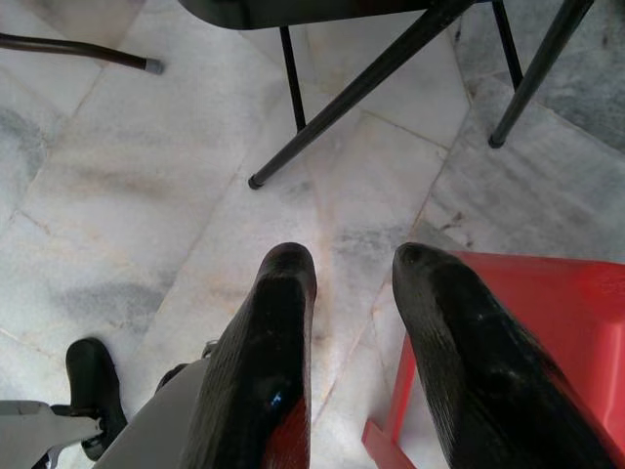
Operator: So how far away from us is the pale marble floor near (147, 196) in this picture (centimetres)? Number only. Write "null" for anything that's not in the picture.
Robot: 67.0
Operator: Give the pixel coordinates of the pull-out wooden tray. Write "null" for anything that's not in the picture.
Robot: null
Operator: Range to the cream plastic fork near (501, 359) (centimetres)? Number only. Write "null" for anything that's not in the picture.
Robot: null
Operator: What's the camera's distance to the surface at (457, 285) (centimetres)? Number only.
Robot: 7.2
